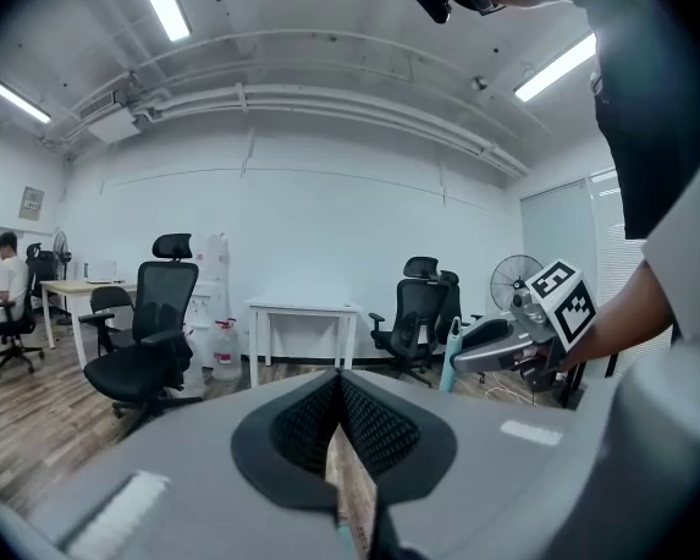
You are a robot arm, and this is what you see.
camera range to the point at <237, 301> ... 5.5 feet
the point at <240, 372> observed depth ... 4.6 feet
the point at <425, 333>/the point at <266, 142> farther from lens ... the point at <266, 142>
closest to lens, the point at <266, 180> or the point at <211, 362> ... the point at <211, 362>
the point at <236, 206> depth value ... 5.3 feet
